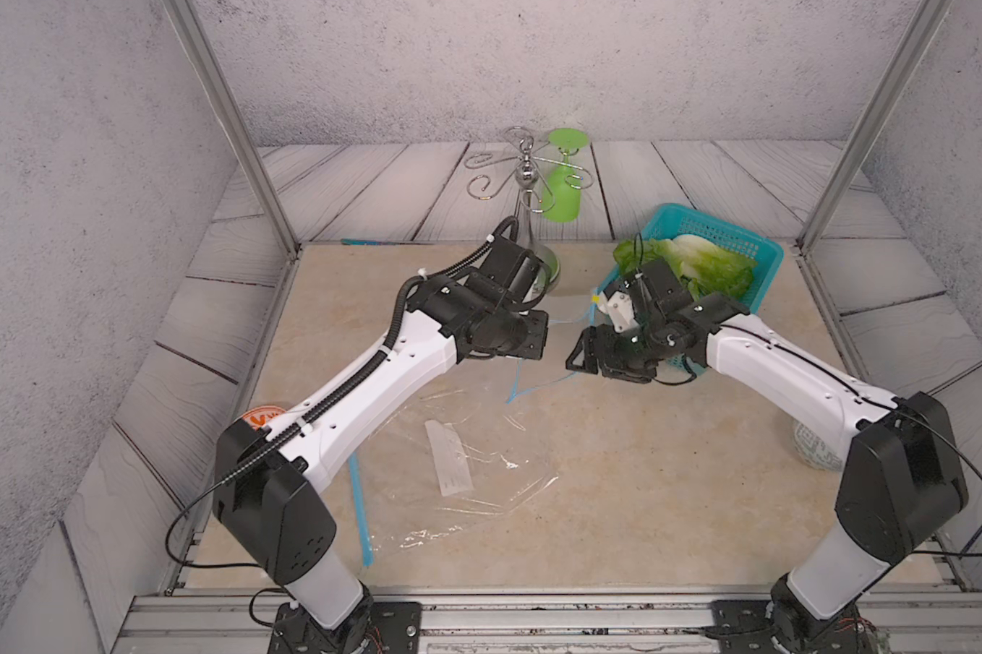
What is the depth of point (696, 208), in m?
1.213
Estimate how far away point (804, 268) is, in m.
1.216
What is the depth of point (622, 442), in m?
0.932
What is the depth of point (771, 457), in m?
0.911
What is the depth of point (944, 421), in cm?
46.8
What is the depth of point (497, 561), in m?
0.811
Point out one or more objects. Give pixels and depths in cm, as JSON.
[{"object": "green plastic cup", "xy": [561, 191], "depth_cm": 108.3}]
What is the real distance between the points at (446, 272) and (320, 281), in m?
0.667
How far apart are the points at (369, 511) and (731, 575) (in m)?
0.552
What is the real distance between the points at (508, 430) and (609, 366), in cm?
27.7
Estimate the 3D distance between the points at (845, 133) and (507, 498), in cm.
93.1
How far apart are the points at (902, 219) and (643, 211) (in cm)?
47.8
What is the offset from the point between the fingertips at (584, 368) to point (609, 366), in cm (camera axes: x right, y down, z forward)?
2.2, -2.0, -10.6
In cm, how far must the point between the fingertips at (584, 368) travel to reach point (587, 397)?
14.9
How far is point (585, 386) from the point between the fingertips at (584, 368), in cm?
16.1
